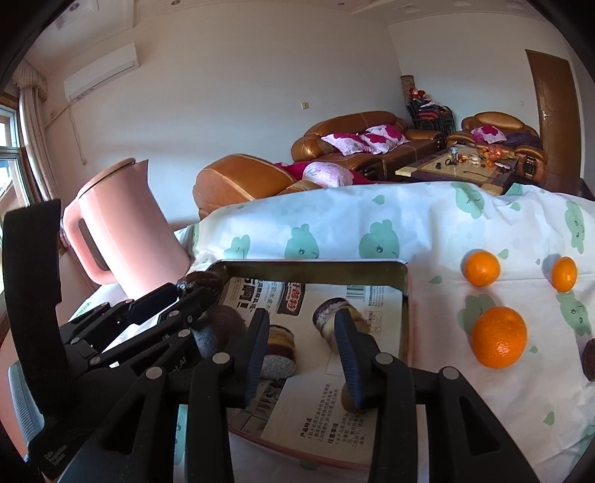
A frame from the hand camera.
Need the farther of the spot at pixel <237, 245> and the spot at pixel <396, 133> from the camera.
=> The spot at pixel <396, 133>.
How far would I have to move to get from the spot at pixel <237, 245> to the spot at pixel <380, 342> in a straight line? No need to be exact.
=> 228 millimetres.
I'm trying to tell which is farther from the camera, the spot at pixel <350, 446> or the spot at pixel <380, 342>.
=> The spot at pixel <380, 342>.
